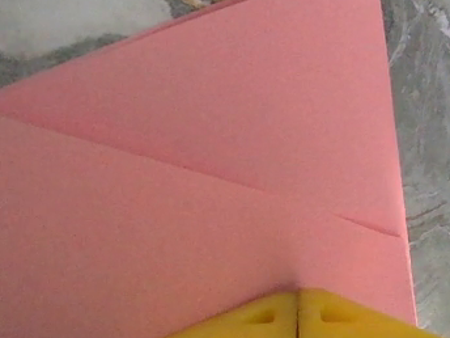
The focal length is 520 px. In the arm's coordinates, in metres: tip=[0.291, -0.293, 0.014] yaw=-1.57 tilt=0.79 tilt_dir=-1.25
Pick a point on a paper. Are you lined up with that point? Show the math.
Paper: at (203, 167)
Where the gripper would land if it went straight down: (292, 318)
Offset right in the image ≈ -0.019 m
Offset up in the image ≈ 0.033 m
Image right, in the arm's axes = (cos(yaw), sin(yaw)) = (cos(-1.57), sin(-1.57)) = (0.001, -1.000)
Image up, in the arm's axes = (-sin(yaw), cos(yaw)) = (1.000, 0.001)
Move = offset right × image right + offset up × image up = -0.019 × (0.001, -1.000) + 0.033 × (1.000, 0.001) = (0.033, 0.019) m
Goal = tip + move = (0.291, -0.293) + (0.033, 0.019) = (0.324, -0.274) m
Distance to move = √(0.033² + 0.019²) = 0.038 m
Lined up (within 0.02 m)? 0.038 ≥ 0.02, so no
